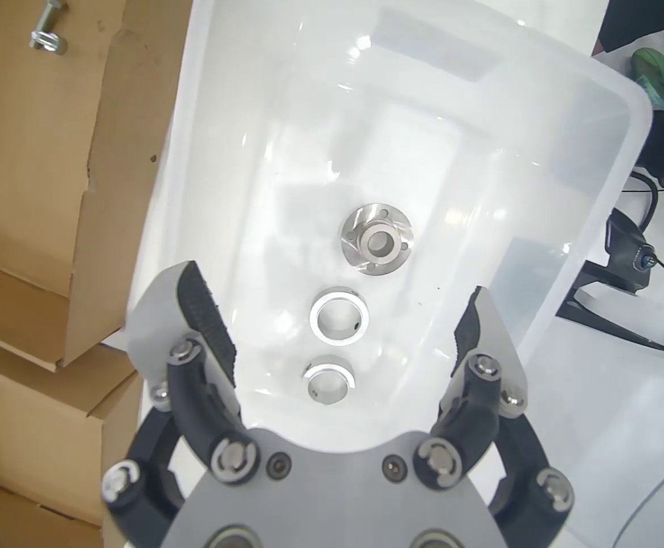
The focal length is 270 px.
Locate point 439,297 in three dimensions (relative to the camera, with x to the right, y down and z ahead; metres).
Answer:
(0.092, 0.020, 0.230)

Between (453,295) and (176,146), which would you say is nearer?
(176,146)

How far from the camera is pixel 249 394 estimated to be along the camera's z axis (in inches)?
10.20

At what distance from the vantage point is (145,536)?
0.171 feet

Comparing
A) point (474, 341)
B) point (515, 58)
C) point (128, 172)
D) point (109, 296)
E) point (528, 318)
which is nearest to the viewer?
point (474, 341)

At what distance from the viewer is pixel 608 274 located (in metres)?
0.61

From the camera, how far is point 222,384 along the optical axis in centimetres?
8.0

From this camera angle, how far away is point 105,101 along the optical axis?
0.434ft

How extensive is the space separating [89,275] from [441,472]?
0.22 metres

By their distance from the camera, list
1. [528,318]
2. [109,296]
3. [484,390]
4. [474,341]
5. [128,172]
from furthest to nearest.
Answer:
[109,296], [128,172], [528,318], [474,341], [484,390]

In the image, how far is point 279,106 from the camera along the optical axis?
190mm

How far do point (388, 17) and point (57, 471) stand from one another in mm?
537

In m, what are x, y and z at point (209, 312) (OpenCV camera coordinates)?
(-0.047, 0.015, 0.104)

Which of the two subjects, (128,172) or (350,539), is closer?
(350,539)

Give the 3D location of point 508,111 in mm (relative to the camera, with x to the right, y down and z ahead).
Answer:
(113, -105, 168)

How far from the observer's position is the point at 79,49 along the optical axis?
0.17 m

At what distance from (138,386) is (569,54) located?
0.36 m

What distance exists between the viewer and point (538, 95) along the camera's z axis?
14.1 centimetres

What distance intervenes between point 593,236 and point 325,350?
0.20 metres

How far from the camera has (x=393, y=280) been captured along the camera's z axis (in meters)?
0.23

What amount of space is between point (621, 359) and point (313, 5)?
12.93 inches

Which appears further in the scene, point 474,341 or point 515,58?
point 515,58
